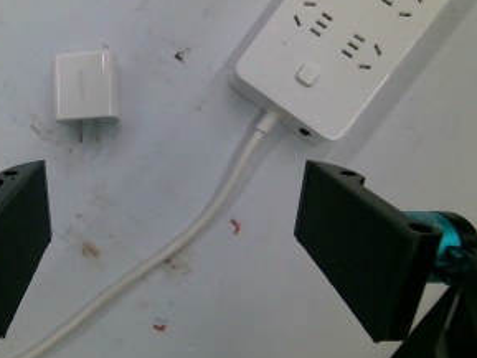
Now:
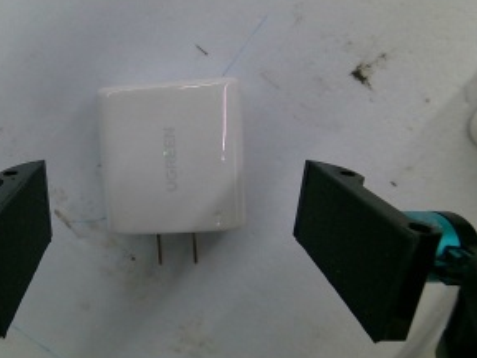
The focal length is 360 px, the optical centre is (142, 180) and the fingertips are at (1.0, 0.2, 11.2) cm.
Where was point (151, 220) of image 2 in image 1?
[73, 113]
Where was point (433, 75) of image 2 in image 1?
[211, 57]
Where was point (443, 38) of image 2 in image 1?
[214, 41]
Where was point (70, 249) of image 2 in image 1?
[37, 147]
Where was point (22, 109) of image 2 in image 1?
[18, 73]
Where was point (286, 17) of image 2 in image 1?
[143, 31]
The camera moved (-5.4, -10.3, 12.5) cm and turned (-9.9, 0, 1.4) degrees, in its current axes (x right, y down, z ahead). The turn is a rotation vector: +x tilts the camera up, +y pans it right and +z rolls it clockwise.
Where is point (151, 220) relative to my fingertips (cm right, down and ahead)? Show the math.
In image 1: (73, 113)
Lens distortion: small
With the camera's turn undone = (73, 113) rotated by (9.9, 0, -1.4) degrees = (67, 48)
Shift in y = 48 - 220 = -172 px
Pixels from centre = 48 - 180 = -132 px
Depth = (focal length · move down - pixels from centre · move ahead) / shift = (360 · (-10.3) - (-132) · 12.5) / (-172) = (-3708 - (-1650)) / (-172) = -2058 / (-172) = 12.0 cm
Right of the camera = (x - centre x) · depth / focal length = (151 - 142) · 12.0 / 360 = 0.3 cm
Down from the camera = (y - centre y) · depth / focal length = (220 - 180) · 12.0 / 360 = 1.3 cm
From the fingertips = (right, down, depth) - fingertips = (0.3, 1.3, 12.0) - (1.0, 0.2, 11.2) = (-0.7, 1.1, 0.8) cm
If I closed now, would that point be between the fingertips? maybe
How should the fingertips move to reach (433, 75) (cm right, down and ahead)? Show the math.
In image 1: (211, 57)
Lens distortion: small
With the camera's turn undone = (211, 57) rotated by (9.9, 0, -1.4) degrees = (212, -19)
Shift in x = 212 - 433 = -221 px
Pixels from centre = 212 - 142 = 70 px
Depth = (focal length · move right - pixels from centre · move ahead) / shift = (360 · (-5.4) - 70 · 12.5) / (-221) = (-1944 - 875) / (-221) = -2819 / (-221) = 12.8 cm
Right of the camera ≈ 10.5 cm
Down from the camera ≈ -3.8 cm
From the fingertips = (right, down, depth) - fingertips = (10.5, -3.8, 12.8) - (1.0, 0.2, 11.2) = (9.5, -4.0, 1.6) cm
If I closed now, would that point be between the fingertips? no
